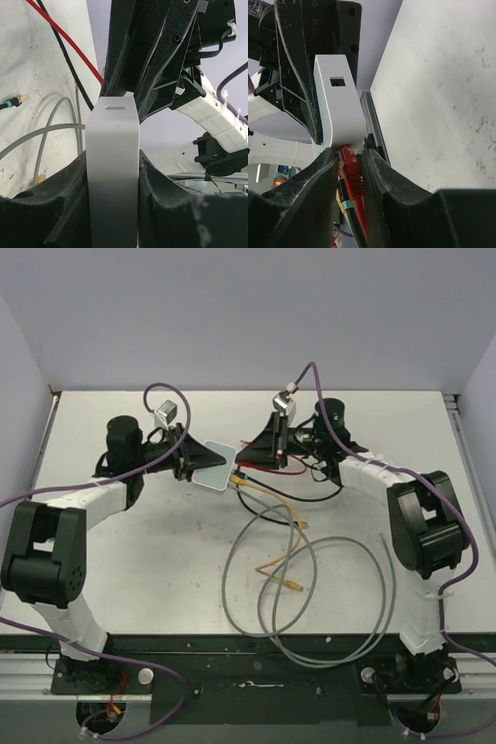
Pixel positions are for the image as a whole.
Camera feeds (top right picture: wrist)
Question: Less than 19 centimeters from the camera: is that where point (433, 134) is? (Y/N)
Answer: N

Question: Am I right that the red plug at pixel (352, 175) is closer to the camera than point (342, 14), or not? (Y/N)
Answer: Y

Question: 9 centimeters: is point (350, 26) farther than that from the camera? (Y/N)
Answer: Y

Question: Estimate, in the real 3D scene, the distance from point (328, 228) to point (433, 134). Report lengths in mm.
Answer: 333

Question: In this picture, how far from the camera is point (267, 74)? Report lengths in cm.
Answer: 33.1

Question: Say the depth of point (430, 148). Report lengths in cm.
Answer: 40.9

